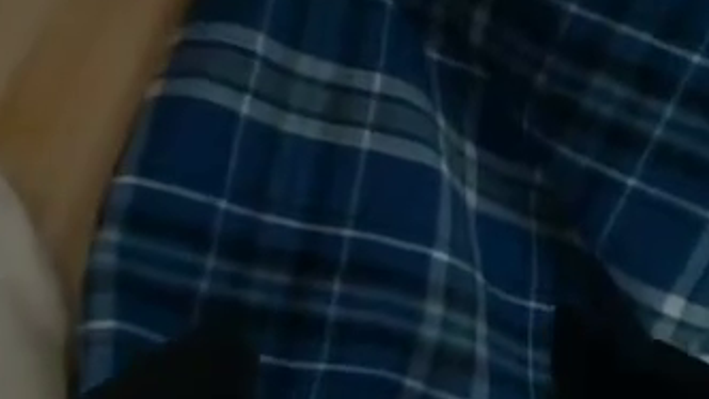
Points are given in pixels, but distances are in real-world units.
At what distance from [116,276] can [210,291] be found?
0.078ft

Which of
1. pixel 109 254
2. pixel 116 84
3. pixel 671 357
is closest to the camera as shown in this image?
pixel 671 357

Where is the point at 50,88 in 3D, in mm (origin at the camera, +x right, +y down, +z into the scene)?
(-89, -32, 202)

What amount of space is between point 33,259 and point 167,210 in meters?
0.04

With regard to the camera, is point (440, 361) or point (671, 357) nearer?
point (671, 357)

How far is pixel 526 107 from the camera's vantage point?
21.0cm

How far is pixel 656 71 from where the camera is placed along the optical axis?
7.51 inches

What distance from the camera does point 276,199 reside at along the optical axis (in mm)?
190

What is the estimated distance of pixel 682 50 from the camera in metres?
0.19

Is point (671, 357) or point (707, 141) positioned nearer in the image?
point (671, 357)

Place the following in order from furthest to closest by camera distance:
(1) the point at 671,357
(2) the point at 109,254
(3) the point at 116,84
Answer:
(3) the point at 116,84
(2) the point at 109,254
(1) the point at 671,357

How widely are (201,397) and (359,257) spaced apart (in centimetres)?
11.5

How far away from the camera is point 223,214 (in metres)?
0.18

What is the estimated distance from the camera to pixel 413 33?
0.22m

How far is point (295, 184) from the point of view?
0.19m

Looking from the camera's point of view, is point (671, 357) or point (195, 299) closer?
point (671, 357)

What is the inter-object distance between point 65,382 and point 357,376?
7.6 centimetres

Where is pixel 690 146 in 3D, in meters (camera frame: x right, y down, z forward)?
(0.094, -0.015, 0.194)

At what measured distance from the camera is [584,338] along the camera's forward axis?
95 millimetres

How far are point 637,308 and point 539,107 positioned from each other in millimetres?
66

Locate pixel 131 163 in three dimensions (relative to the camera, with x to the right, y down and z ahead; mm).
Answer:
(-56, -9, 175)

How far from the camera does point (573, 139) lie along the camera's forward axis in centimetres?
20.2
